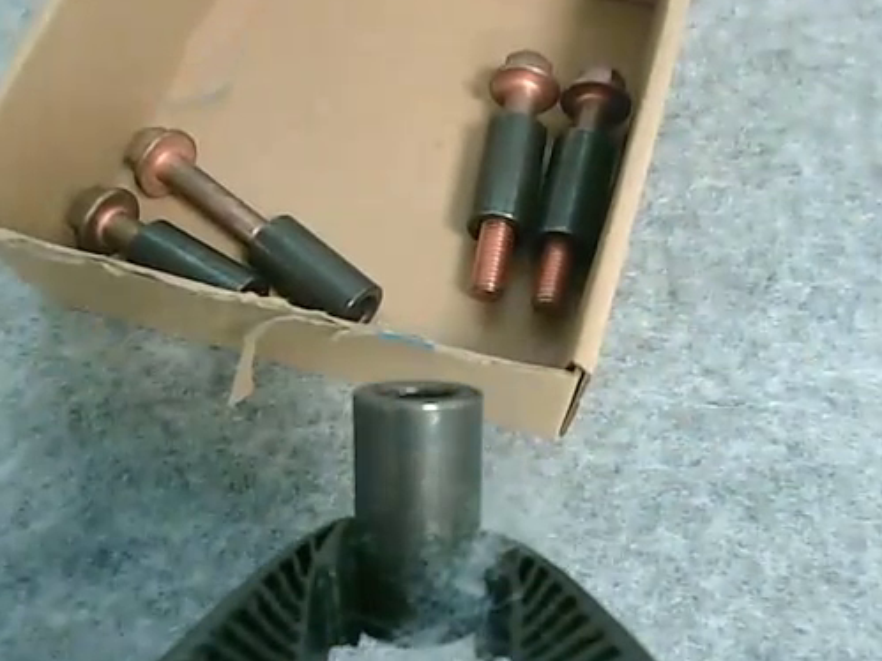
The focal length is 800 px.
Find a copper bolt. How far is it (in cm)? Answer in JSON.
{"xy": [161, 156], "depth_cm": 22.5}
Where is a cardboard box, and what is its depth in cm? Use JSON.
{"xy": [329, 96], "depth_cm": 25.0}
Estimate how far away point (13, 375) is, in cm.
22.1
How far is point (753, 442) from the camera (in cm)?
21.2
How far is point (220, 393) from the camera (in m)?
0.22
